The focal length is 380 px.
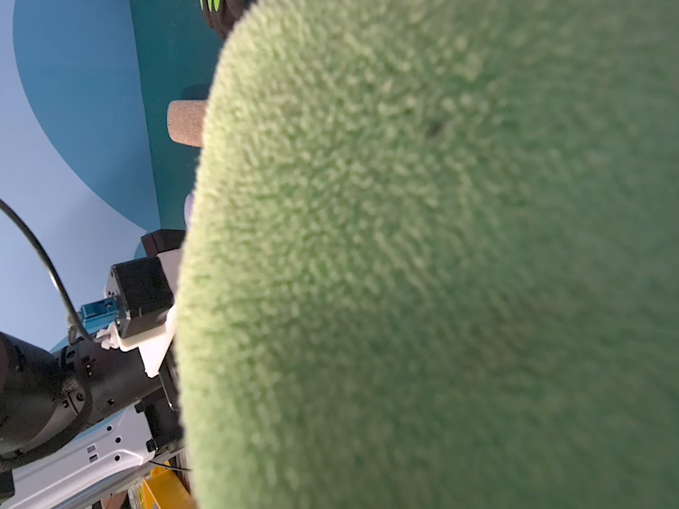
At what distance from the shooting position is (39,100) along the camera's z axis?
64.7cm

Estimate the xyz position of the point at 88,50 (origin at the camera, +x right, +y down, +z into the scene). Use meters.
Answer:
(-0.514, -0.390, 0.690)

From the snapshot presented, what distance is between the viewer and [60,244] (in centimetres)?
70.9

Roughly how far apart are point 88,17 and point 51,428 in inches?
31.19

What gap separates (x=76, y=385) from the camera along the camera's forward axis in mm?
231

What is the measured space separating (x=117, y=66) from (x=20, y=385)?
29.83 inches

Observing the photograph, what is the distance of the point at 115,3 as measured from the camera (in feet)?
2.327

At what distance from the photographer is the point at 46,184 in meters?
0.675

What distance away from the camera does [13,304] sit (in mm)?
667

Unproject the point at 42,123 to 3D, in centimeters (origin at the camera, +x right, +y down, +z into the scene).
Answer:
(-58.1, -23.7, 65.5)

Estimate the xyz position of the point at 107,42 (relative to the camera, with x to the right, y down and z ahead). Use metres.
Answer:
(-0.486, -0.415, 0.710)

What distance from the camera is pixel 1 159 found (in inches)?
24.37

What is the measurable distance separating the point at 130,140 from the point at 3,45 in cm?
26.2

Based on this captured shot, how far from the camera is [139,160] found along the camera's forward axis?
2.578 feet

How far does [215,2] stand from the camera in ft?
1.412
